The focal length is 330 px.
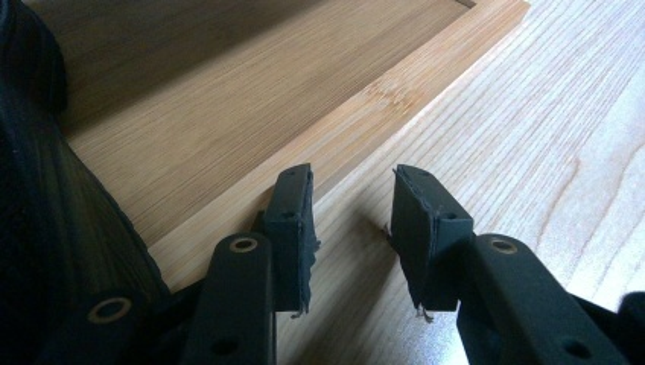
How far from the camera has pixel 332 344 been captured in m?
0.094

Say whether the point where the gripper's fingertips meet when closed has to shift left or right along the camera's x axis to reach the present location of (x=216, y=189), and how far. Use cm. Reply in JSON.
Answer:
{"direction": "left", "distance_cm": 4.6}

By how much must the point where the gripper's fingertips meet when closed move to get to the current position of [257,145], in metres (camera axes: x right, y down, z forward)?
(-0.034, -0.022, 0.011)

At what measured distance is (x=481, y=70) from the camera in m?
0.158

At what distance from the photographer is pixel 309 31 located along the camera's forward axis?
0.528 ft

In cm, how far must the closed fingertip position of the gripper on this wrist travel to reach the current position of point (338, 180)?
1.2

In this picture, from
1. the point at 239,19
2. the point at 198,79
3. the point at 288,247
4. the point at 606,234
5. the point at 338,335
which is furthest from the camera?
the point at 239,19

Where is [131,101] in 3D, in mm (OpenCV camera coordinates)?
(-78, -33, 133)

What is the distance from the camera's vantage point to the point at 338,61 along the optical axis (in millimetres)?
150

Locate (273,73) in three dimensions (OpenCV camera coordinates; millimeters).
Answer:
(-22, -48, 145)

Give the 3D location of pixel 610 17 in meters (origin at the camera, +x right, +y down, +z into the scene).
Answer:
(0.165, -0.095, 0.188)

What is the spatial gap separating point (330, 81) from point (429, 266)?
9.6 centimetres

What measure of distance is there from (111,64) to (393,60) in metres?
0.125

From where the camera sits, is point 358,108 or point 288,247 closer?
point 288,247

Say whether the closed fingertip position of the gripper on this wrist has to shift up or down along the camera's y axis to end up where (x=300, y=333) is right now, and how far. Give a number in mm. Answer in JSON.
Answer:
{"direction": "down", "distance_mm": 36}

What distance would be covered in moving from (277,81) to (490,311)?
118 mm

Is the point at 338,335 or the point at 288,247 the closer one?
the point at 288,247

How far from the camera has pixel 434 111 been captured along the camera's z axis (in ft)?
0.467

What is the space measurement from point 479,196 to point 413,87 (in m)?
0.051

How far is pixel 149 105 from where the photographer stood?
0.132 metres

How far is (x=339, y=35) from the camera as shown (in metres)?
0.160

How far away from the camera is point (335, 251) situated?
0.108 m

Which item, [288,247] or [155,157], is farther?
[155,157]

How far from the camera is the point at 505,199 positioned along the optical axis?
0.399ft

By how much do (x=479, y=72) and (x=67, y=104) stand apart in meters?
0.180

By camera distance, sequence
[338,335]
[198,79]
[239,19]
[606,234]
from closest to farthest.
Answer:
1. [338,335]
2. [606,234]
3. [198,79]
4. [239,19]
